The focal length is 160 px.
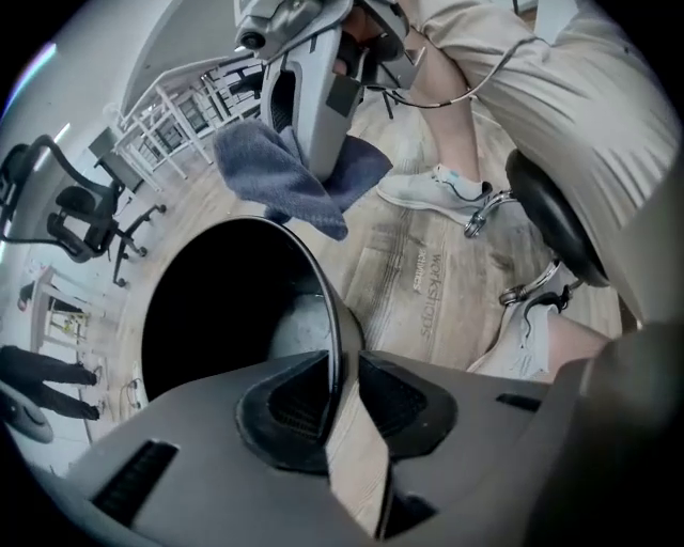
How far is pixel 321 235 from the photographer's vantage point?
42.4 cm

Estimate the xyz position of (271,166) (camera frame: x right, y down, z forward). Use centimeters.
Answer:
(-4.1, -6.2, 7.9)

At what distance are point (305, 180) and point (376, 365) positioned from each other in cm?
11.3

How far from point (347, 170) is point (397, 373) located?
0.141 metres

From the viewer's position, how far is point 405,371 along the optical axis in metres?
0.069

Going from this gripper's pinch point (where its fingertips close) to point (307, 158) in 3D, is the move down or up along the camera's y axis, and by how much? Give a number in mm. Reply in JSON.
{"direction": "up", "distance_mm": 125}

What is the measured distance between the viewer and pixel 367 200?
0.453 metres

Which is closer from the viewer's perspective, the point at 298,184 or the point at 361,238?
the point at 298,184

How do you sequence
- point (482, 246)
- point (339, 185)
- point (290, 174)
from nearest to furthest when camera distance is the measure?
point (290, 174), point (339, 185), point (482, 246)

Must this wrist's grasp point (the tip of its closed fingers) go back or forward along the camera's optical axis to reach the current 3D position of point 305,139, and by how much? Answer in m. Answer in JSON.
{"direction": "back", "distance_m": 0.030}

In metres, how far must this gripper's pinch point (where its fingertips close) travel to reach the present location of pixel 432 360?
0.256

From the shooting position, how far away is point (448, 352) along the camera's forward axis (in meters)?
0.267

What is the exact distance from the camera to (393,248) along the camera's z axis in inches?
14.81

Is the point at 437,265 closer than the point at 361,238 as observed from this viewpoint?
Yes

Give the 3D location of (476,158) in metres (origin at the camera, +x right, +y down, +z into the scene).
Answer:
(0.290, -0.250, 0.247)

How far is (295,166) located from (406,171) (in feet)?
1.833

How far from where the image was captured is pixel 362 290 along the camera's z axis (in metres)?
0.347

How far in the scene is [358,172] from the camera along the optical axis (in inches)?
4.79

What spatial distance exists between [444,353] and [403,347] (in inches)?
3.30

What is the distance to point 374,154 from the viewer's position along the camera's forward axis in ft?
0.423

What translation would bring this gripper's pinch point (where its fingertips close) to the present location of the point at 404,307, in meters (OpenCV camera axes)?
(0.119, 0.017, 0.208)

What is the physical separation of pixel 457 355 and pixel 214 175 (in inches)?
55.26

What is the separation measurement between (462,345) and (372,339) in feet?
0.610

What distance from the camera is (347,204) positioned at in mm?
120

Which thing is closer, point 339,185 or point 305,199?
point 305,199

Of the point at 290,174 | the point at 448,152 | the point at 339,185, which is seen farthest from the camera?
the point at 448,152

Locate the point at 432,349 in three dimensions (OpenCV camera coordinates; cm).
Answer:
(17.4, 15.1, 27.5)
